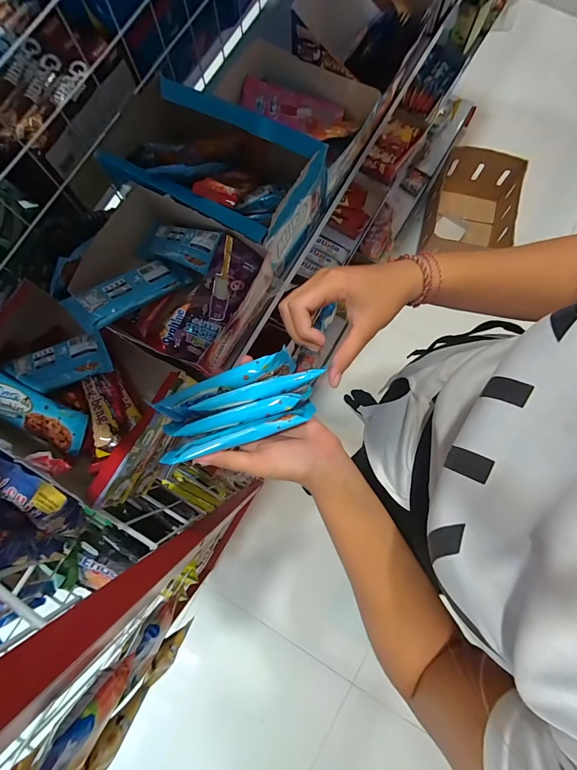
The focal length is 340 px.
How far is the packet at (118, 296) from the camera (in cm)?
38.1
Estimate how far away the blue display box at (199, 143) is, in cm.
43.3
